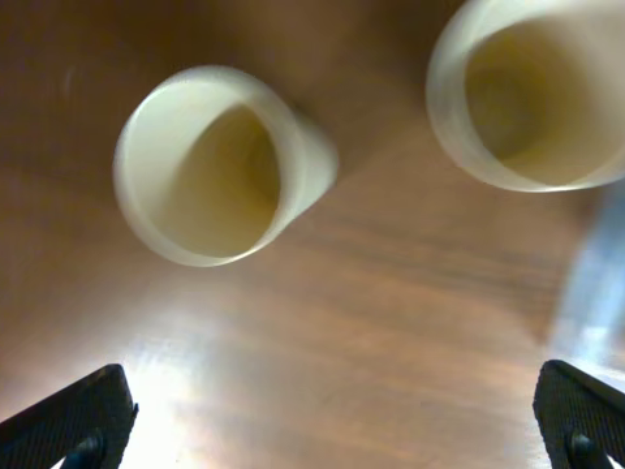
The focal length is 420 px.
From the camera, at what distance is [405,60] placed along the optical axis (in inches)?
13.23

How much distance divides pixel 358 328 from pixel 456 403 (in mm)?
111

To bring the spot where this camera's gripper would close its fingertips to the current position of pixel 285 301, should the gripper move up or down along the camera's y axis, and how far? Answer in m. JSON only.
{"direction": "down", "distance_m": 0.028}

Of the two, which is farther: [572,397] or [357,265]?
[357,265]

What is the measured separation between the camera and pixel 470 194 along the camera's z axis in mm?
341

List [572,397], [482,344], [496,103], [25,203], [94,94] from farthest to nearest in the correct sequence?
[25,203] → [94,94] → [482,344] → [496,103] → [572,397]

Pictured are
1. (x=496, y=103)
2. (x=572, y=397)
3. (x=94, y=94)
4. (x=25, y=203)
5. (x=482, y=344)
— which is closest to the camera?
(x=572, y=397)

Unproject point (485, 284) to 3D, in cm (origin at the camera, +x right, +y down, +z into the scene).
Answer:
(14.7, 4.3, 34.9)

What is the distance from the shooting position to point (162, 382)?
1.456ft

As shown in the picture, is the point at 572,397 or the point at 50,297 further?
the point at 50,297

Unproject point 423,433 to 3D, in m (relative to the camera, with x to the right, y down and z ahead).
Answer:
(0.104, 0.185, 0.385)

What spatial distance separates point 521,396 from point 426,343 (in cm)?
9.5

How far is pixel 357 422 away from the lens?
399 mm

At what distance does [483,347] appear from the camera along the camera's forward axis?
35.9 centimetres

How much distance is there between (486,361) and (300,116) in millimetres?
267

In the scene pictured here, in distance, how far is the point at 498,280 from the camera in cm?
34.7

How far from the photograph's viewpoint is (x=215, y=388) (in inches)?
16.93

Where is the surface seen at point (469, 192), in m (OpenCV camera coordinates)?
(0.130, -0.035, 0.341)

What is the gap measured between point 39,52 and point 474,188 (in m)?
0.421

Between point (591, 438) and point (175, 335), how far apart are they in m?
0.408

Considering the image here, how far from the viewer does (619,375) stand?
0.335m

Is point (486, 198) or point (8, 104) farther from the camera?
point (8, 104)

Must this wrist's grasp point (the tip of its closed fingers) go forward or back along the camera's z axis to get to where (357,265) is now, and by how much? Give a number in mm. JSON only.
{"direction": "forward", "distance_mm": 278}

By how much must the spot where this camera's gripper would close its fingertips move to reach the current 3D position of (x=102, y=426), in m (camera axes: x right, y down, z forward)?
(-0.046, 0.004, -0.010)

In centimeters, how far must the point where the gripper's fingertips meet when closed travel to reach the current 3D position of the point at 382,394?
32.1

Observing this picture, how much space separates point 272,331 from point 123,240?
0.568 feet

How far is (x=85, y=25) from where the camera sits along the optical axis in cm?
39.9
